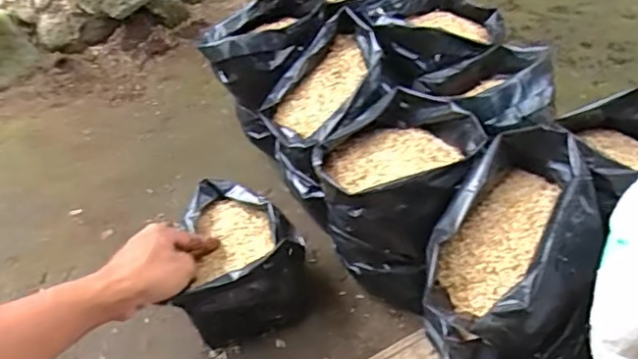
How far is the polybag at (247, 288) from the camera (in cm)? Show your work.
Endpoints: (223, 180), (223, 348)
True span ≈ 19.2 cm
Span in pixels = 348 - 180 = 168 px
Focal length ≈ 570 px
Depth = focal length * true span / span in pixels = 570 * 19.2 / 168 = 65.1 cm
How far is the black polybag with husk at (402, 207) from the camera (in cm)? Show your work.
Endpoints: (452, 102), (376, 296)
True span ≈ 23.7 cm
Span in pixels = sqrt((452 - 376)^2 + (296 - 102)^2) = 208 px
Depth = focal length * true span / span in pixels = 570 * 23.7 / 208 = 64.9 cm
